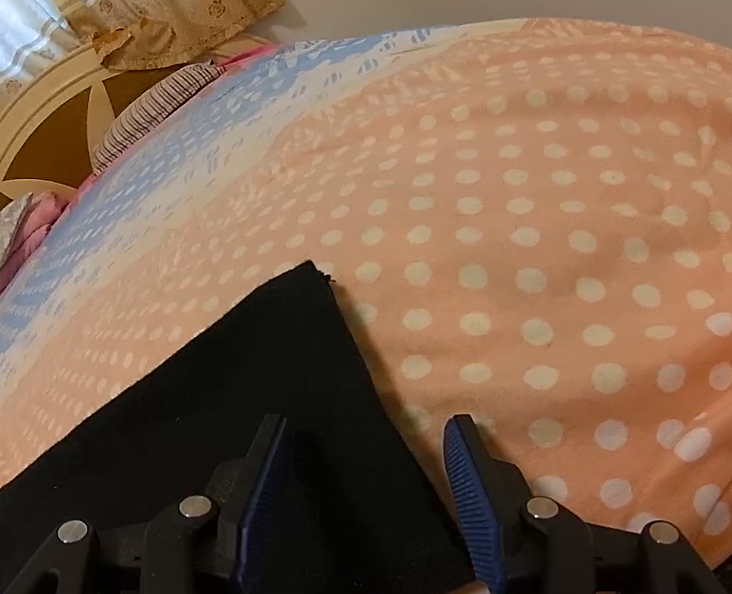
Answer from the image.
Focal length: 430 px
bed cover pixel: <603, 252>
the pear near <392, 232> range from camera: not found
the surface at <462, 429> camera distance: 11 cm
